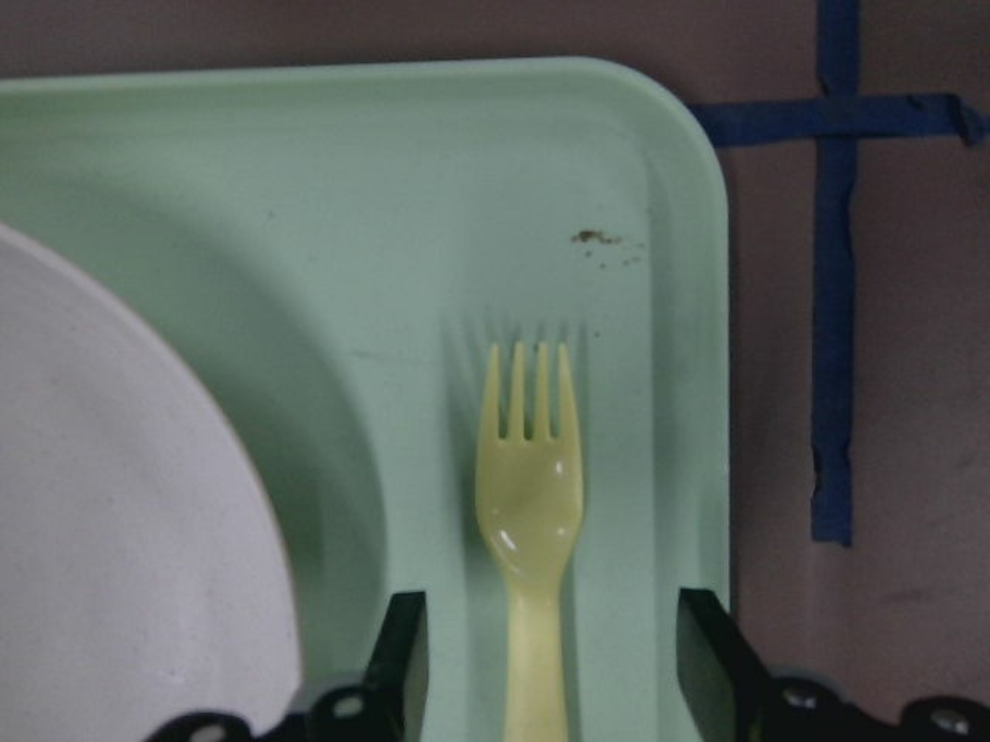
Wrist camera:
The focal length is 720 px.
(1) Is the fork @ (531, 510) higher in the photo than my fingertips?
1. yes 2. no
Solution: 1
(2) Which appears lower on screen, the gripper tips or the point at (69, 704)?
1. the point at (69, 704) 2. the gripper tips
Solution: 1
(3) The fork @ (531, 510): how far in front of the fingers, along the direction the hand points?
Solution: 1.3 cm
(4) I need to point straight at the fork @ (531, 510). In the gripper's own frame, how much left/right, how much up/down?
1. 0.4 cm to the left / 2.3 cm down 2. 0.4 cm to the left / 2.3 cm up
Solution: 2
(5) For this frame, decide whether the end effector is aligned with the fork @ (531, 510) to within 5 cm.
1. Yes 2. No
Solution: 1
